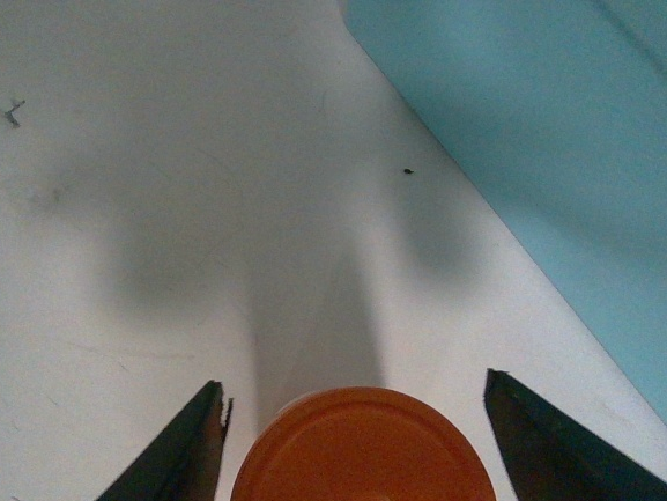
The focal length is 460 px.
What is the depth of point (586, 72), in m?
0.108
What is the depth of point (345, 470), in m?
0.076
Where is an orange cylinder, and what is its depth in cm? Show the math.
Pixel: (365, 479)
Edge pixels: (241, 470), (484, 470)
Size in pixels = 484 - 241 = 243 px
Physical size ≈ 4.1 cm
Distance = focal length · physical size / size in pixels = 460 · 4.1 / 243 = 7.8 cm
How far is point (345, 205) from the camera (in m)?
0.173
